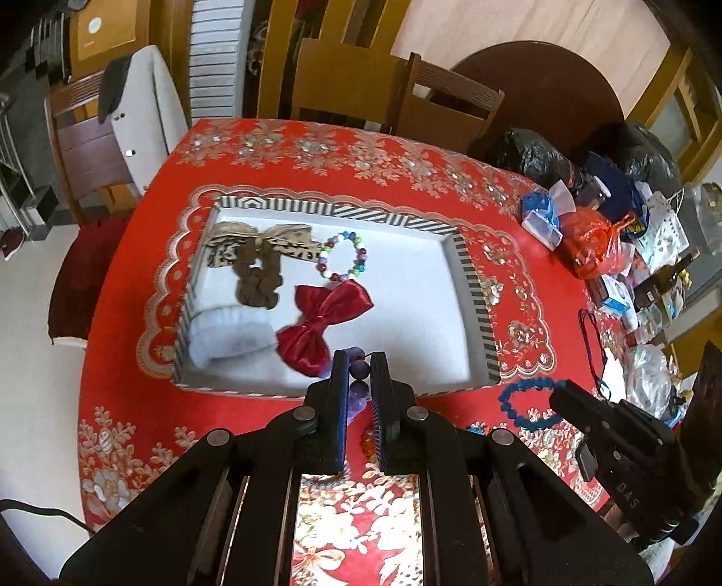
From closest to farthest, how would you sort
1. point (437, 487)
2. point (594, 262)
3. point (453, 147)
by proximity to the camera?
point (437, 487) → point (594, 262) → point (453, 147)

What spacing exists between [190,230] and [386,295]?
262 millimetres

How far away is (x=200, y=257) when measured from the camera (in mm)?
255

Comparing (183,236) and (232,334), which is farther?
(183,236)

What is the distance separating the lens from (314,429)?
0.246 ft

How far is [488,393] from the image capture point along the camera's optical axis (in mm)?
300

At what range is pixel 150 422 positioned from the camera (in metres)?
0.189

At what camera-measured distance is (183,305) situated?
0.721 ft

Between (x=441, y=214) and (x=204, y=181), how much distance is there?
0.385 m

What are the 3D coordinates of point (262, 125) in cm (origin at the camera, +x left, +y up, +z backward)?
(19.1, 34.0, -45.8)

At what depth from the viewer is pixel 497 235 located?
0.463m

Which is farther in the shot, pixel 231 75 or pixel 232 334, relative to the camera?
pixel 231 75

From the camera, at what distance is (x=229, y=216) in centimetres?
31.6

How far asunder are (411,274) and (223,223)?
0.236 m

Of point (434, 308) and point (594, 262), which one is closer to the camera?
point (434, 308)

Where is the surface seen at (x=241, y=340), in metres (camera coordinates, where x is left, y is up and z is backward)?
(0.101, -0.039, -0.225)

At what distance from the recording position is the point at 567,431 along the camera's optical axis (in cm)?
29.9

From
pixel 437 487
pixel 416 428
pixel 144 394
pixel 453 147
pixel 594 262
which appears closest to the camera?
pixel 437 487

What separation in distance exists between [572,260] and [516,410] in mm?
410

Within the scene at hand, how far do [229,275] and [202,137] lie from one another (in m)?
0.333

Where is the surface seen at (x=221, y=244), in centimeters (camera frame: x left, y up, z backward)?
(15.0, 5.6, -27.8)

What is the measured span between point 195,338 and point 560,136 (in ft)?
4.911

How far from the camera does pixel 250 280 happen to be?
0.268m
